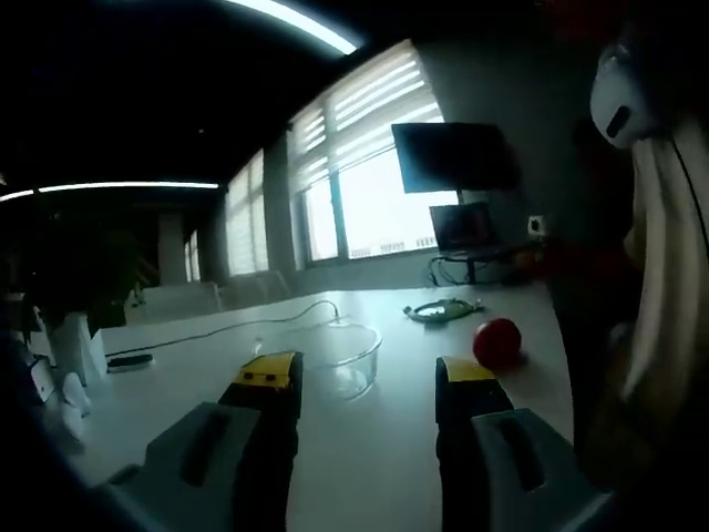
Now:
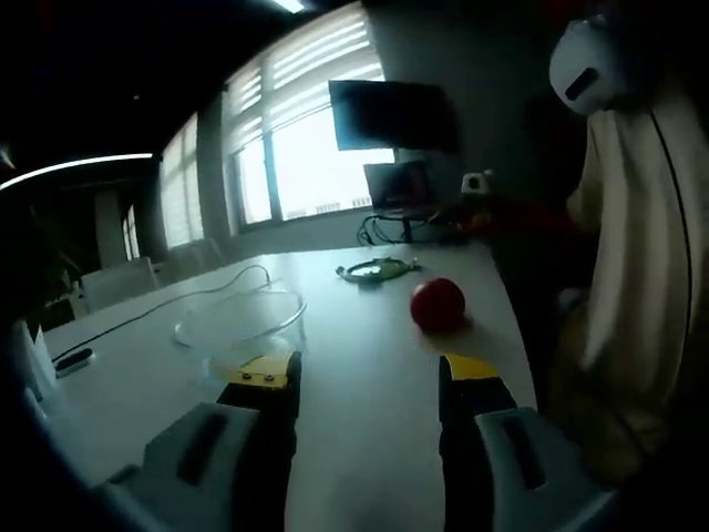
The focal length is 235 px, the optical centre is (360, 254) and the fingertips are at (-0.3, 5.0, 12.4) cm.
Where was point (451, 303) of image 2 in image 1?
[509, 341]
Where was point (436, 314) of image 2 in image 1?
[495, 351]
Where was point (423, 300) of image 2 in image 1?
[484, 339]
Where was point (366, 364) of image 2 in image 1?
[422, 395]
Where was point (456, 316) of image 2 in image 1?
[513, 353]
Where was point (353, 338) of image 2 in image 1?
[417, 373]
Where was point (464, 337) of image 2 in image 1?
[519, 373]
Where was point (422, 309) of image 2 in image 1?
[482, 347]
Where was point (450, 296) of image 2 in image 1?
[508, 334]
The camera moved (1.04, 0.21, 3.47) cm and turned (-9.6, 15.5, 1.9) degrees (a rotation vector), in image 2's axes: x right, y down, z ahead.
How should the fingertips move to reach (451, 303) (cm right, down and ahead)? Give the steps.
Match in image 1: (509, 341)
Lens distortion: too large to triangulate
Depth by eye ≈ 25.1 cm
Right of the camera ≈ 10.4 cm
Down from the camera ≈ 5.6 cm
From the fingertips = (right, down, depth) − fingertips = (10.4, 5.6, 25.1) − (-0.3, 5.0, 12.4) = (10.7, 0.6, 12.7) cm
Between the fingers? no
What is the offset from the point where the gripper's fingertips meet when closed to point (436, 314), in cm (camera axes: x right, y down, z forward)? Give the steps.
Match in image 1: (495, 351)
Lens distortion: too large to triangulate
Depth by eye ≈ 25.0 cm
Right of the camera ≈ 8.6 cm
Down from the camera ≈ 6.8 cm
From the fingertips = (right, down, depth) − fingertips = (8.6, 6.8, 25.0) − (-0.3, 5.0, 12.4) = (8.9, 1.8, 12.6) cm
Between the fingers? no
